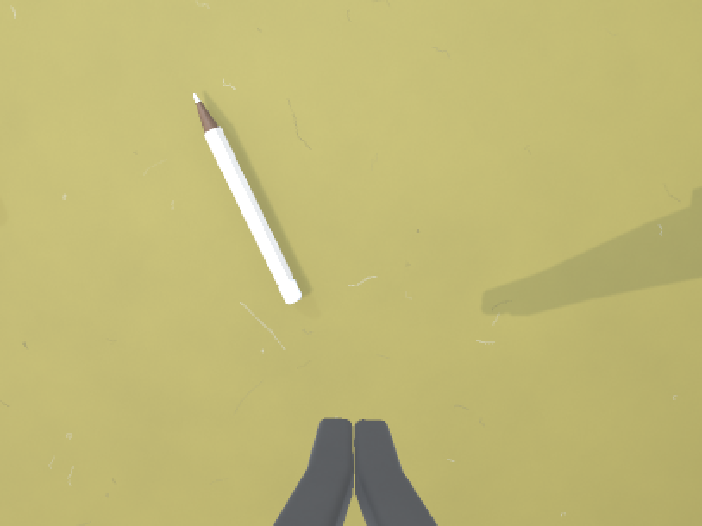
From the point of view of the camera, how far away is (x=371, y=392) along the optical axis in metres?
0.24

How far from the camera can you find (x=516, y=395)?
236 mm

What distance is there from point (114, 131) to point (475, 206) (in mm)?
146

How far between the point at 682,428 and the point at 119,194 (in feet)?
0.83

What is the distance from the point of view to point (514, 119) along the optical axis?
0.716ft

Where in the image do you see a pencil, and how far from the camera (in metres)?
(249, 206), 0.217 metres

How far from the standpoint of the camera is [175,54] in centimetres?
21.4

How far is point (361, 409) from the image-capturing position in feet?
0.78

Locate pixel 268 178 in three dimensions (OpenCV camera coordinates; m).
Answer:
(-0.033, -0.034, 0.222)

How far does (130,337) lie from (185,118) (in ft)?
0.31

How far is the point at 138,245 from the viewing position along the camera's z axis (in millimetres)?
226

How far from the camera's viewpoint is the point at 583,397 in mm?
236

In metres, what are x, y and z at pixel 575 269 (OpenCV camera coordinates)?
(0.090, 0.003, 0.228)

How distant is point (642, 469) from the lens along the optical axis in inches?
9.52

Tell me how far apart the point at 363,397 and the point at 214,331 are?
0.226 ft
